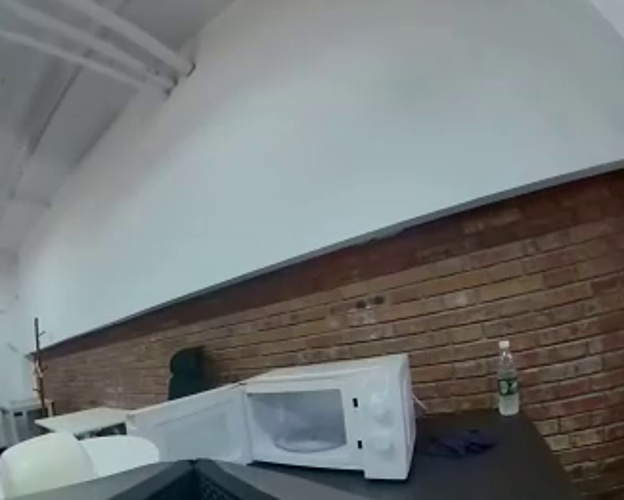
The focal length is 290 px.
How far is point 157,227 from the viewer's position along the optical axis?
153.3 centimetres

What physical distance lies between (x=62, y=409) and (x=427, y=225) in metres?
3.745

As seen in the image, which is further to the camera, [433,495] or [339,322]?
[339,322]

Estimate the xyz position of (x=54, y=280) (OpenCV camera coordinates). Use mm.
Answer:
(-2553, 182, 2159)

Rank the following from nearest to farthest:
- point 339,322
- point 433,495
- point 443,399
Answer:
point 433,495, point 443,399, point 339,322

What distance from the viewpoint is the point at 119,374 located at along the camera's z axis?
1.691 m

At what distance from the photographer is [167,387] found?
1.479 meters

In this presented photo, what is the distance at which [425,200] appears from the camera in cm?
102.2

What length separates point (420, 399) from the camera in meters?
1.013

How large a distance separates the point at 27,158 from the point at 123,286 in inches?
71.06

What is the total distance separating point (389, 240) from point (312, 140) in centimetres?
48.9

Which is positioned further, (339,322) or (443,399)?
(339,322)

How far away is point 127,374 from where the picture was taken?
165.8cm

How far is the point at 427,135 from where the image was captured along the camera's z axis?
1055mm

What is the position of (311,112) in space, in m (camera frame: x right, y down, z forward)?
(0.019, -0.575, 1.247)

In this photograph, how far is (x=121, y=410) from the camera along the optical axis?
1577 millimetres

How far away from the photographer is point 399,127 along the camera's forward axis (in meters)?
1.097

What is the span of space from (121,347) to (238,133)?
1.680 metres

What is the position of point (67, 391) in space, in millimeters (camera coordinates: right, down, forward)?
(-2507, 1435, 2046)

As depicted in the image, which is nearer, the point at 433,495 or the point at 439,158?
the point at 433,495

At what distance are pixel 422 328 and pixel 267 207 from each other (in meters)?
0.765

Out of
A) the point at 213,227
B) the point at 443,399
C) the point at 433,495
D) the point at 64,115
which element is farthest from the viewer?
the point at 64,115

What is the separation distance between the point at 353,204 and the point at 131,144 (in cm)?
166.5
